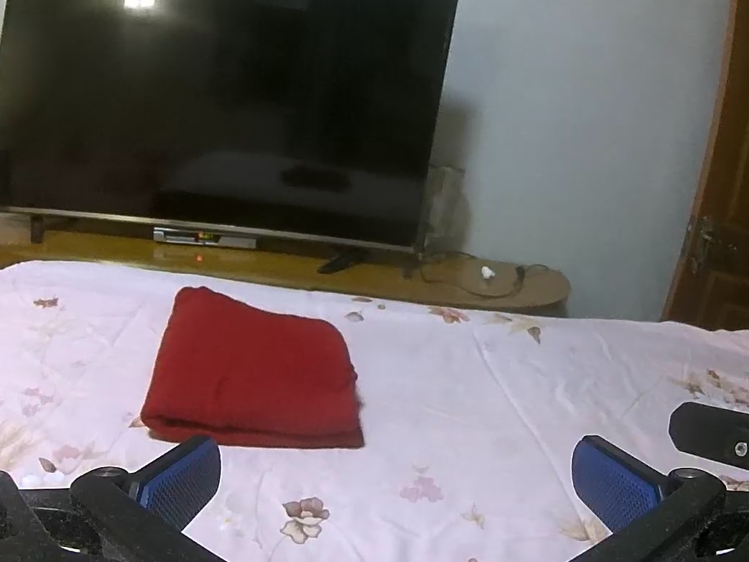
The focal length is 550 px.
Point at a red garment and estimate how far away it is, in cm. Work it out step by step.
Location: (255, 371)
Edge pixels: (154, 361), (357, 378)
Apparent size = √((357 - 154)² + (378 - 361)²) = 204 px
Real size ≈ 24.8 cm
Distance from the camera = focal length × real size / apparent size = 550 × 24.8 / 204 = 66.9 cm
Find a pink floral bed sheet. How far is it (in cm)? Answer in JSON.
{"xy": [506, 389], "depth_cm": 72.4}
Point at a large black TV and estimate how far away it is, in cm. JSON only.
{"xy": [226, 102], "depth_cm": 122.3}
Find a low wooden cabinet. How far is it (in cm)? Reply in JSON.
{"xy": [255, 260], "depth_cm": 133.9}
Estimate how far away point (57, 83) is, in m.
1.135
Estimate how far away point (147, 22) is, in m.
1.115
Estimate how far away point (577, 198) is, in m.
1.693
